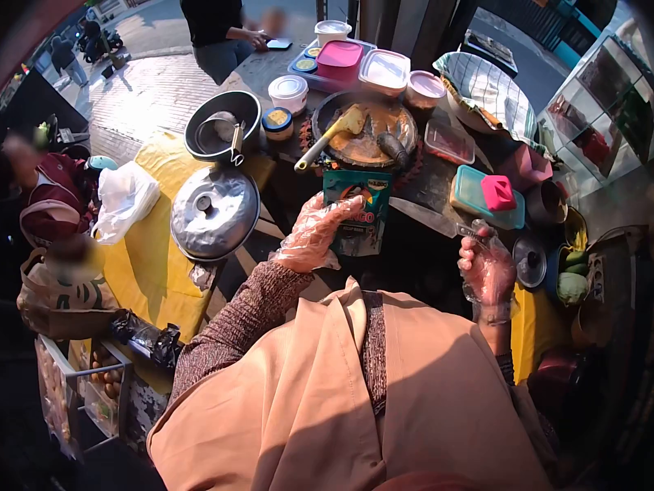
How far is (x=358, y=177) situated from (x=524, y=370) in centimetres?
79.1

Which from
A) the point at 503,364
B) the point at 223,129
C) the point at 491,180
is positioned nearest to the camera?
the point at 503,364

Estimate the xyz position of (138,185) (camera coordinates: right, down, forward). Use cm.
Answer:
(-61.4, -20.3, 63.3)

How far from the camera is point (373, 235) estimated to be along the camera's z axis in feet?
1.143

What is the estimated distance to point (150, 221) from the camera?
688 mm

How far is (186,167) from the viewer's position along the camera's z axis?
27.78 inches

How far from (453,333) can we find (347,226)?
0.197 meters

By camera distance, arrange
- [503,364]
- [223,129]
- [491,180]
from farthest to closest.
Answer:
[223,129] → [491,180] → [503,364]

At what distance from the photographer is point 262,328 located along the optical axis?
0.331 m

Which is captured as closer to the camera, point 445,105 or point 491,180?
point 491,180

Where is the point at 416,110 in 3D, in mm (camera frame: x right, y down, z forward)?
(272, -419, 663)

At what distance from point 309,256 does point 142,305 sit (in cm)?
63.9

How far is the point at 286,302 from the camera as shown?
0.337 meters

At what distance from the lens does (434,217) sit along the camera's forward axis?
0.387 meters

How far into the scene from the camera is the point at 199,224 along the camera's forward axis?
0.605 m

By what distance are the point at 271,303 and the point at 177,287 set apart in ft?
1.505

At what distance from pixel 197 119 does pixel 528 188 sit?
1112 mm

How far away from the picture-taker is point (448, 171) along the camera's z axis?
694 millimetres

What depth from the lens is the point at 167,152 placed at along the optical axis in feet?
2.372

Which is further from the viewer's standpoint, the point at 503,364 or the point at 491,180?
the point at 491,180

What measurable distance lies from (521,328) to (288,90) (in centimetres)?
101.4

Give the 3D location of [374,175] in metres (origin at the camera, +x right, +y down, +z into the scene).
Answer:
(0.062, -0.093, 0.321)

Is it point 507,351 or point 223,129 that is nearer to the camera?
point 507,351
